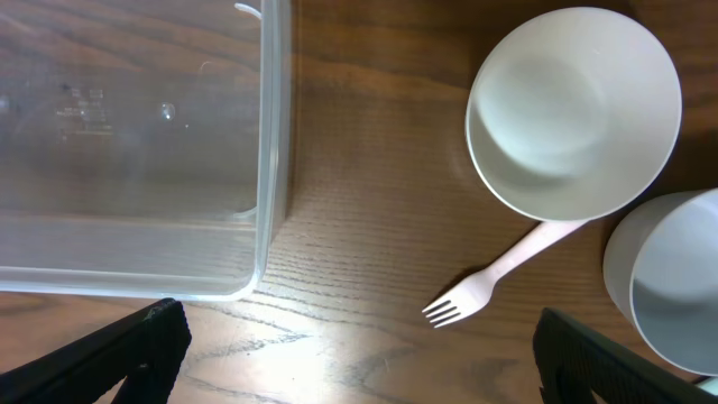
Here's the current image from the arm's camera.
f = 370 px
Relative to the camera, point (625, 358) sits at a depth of 6.7 cm.
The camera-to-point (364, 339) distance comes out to 27.7 cm.
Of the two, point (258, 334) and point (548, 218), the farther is point (258, 334).
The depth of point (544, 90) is 24.7 cm.
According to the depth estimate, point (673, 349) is 23.7 cm from the camera.
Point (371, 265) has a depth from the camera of 26.9 cm.
